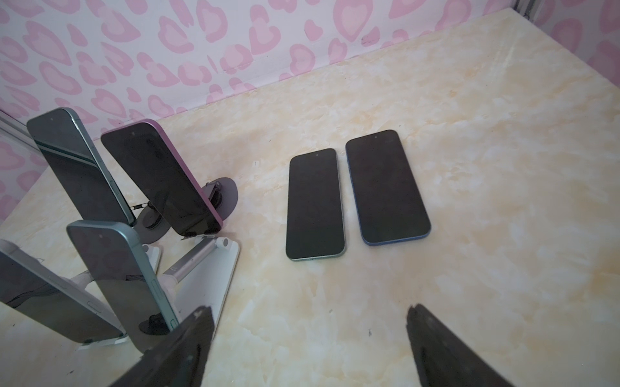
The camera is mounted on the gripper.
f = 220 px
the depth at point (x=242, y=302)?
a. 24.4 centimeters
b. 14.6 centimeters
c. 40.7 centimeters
a.
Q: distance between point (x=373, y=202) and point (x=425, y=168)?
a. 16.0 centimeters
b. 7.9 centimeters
b.
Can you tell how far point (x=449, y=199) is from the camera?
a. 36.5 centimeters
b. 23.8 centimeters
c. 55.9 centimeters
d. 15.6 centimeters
b.
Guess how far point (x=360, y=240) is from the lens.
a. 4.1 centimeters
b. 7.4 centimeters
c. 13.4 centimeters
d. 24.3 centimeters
d.
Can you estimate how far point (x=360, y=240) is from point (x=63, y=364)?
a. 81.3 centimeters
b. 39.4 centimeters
b.
